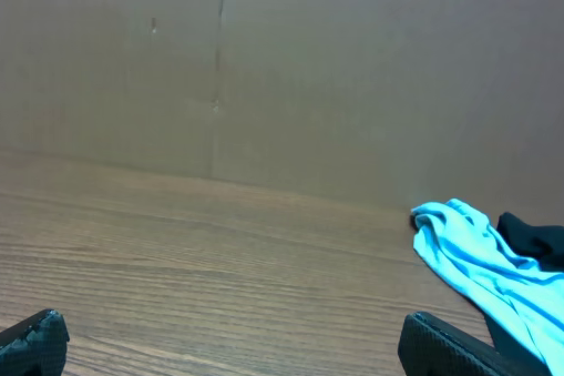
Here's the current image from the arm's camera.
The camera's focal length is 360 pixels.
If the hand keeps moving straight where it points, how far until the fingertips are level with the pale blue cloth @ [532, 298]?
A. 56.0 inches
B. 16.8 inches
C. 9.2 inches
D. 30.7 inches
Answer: C
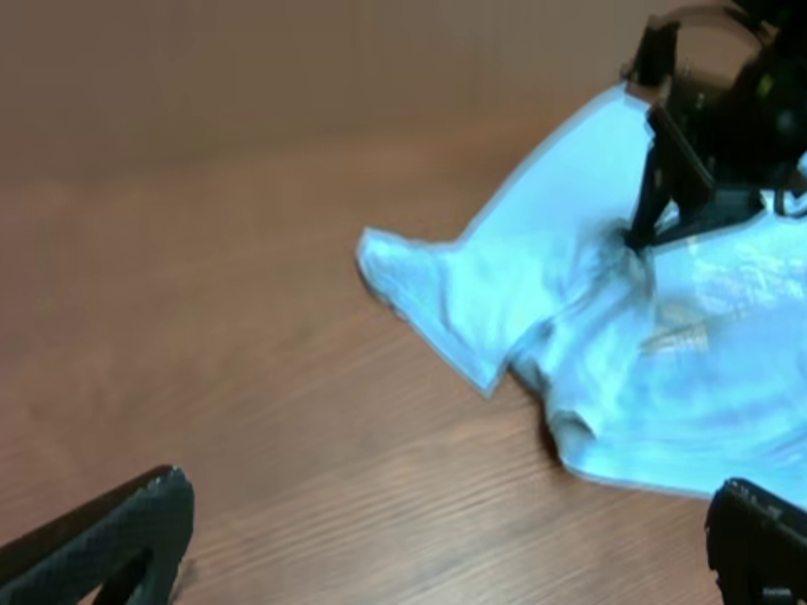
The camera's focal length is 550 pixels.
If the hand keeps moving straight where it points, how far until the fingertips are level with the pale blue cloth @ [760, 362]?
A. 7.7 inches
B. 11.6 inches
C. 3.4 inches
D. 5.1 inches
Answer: B
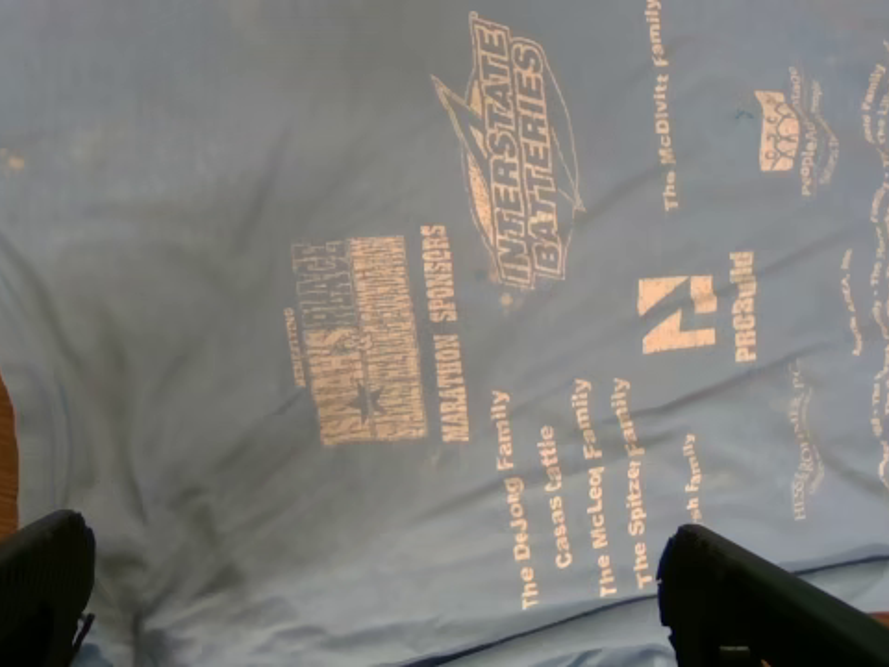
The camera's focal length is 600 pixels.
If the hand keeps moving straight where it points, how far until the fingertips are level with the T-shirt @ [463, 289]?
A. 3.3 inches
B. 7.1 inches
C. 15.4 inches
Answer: B
